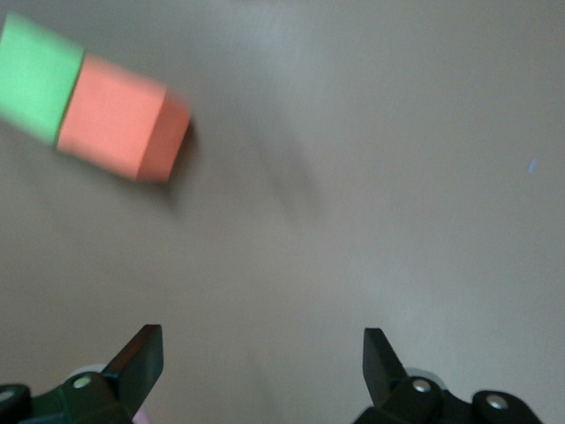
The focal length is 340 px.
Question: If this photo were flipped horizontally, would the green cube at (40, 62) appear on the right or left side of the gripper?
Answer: Right.

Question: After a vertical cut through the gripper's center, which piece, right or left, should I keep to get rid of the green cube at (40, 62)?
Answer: Right.

